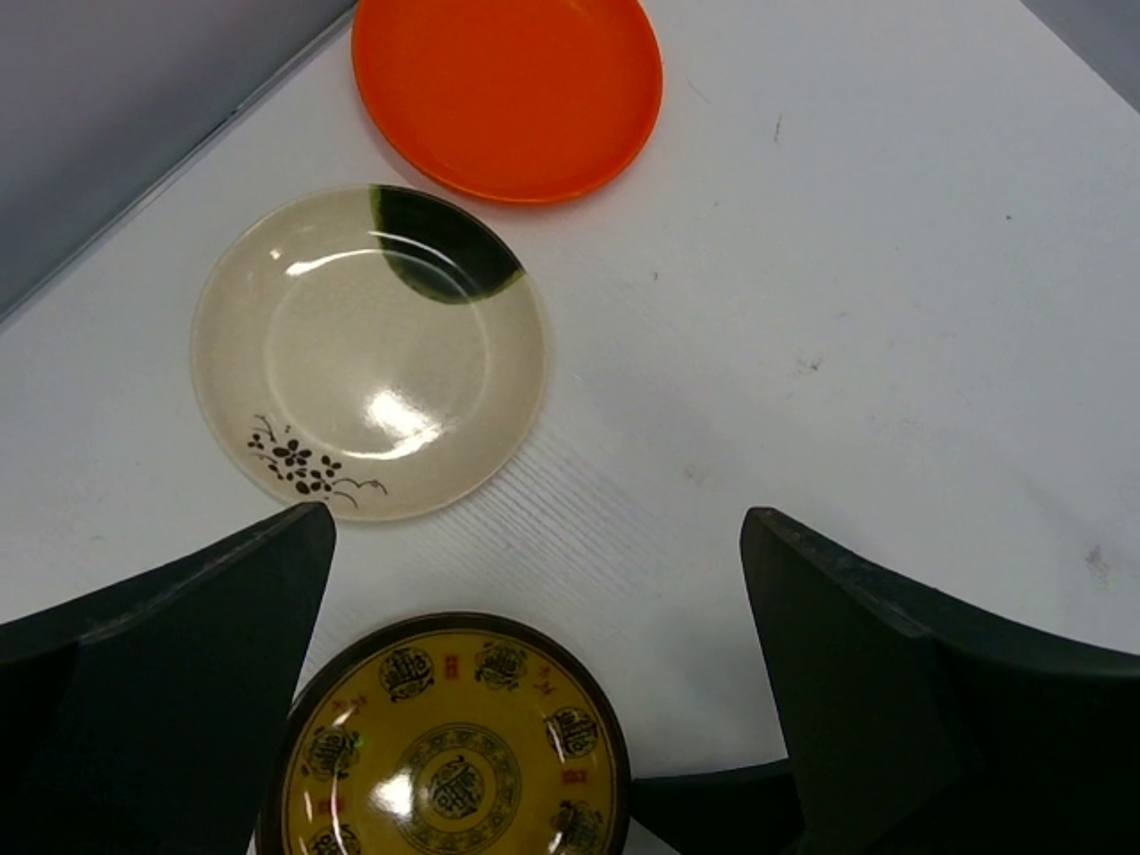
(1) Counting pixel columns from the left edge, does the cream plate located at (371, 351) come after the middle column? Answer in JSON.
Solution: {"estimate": "no"}
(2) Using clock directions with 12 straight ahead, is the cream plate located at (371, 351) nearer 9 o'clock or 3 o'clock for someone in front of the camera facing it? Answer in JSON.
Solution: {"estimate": "3 o'clock"}
